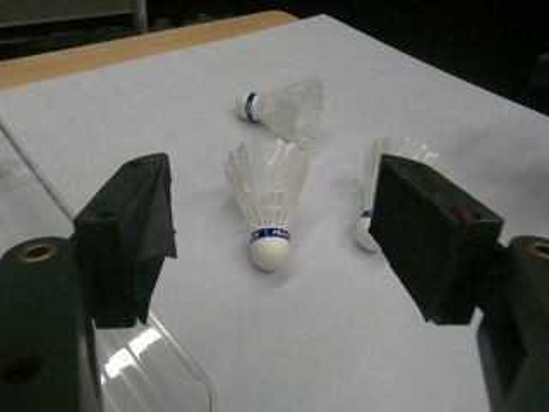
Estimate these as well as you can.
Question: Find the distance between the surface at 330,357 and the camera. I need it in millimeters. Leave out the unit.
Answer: 207

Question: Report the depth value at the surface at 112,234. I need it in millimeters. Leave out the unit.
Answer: 71

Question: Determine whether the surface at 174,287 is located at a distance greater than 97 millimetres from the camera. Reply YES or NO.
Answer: YES

